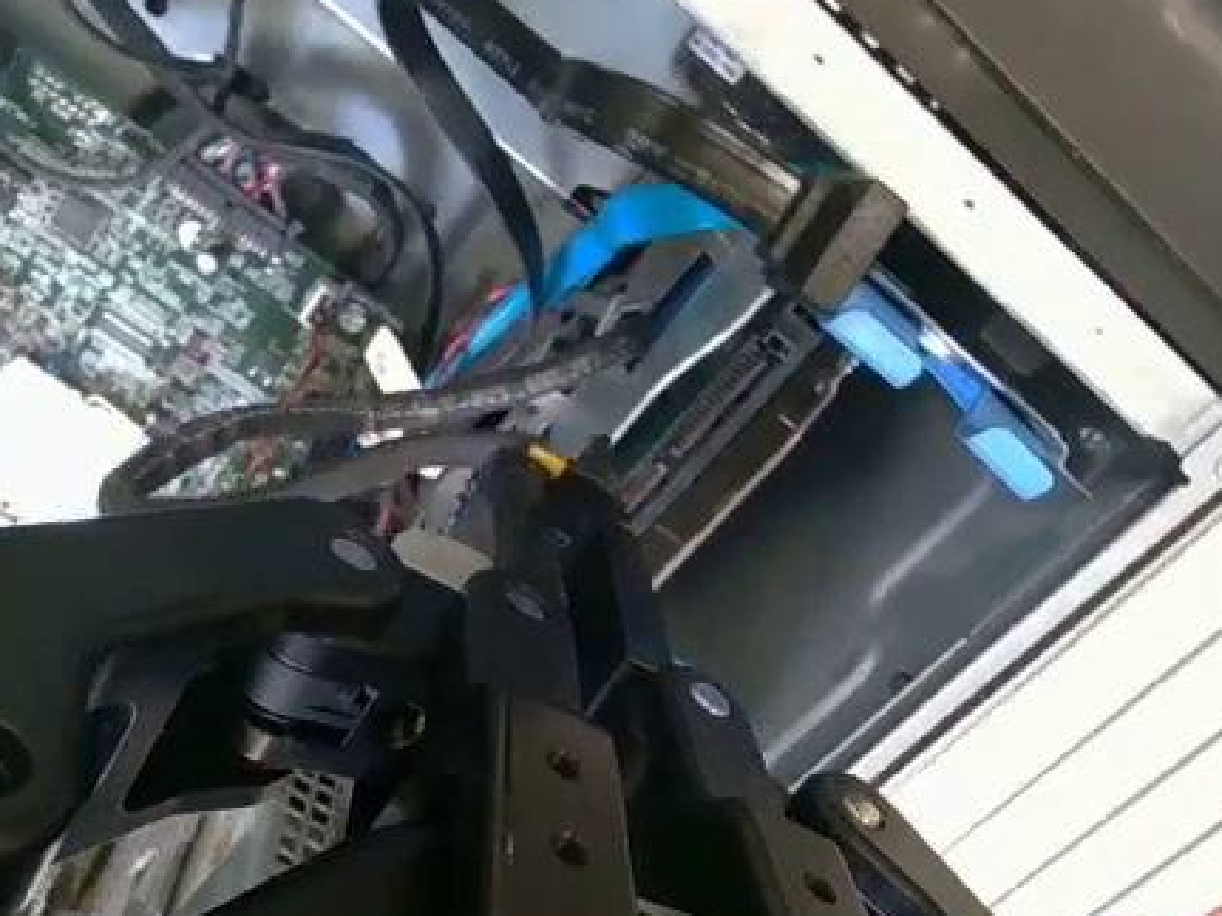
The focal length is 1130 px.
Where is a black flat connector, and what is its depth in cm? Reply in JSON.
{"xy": [829, 222], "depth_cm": 12.0}
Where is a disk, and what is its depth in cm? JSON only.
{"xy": [730, 404], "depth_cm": 18.3}
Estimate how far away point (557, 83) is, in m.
0.127
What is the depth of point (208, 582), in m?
0.096
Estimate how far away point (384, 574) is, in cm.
11.2
